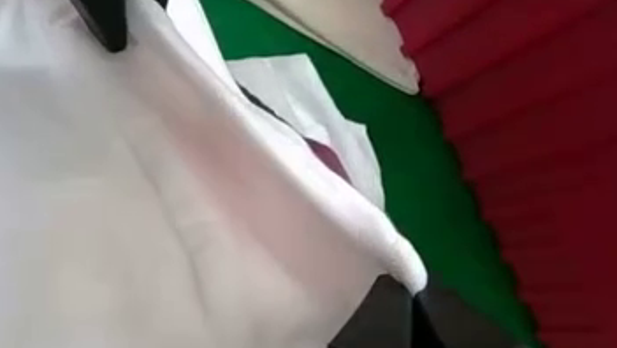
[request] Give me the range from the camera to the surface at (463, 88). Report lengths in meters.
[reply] 0.37
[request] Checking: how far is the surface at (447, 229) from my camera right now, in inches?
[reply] 15
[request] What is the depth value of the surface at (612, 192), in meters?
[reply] 0.30
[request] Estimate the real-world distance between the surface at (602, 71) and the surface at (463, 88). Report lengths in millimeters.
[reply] 101
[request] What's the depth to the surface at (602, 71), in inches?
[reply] 11
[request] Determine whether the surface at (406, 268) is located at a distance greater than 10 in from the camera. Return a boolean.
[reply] false
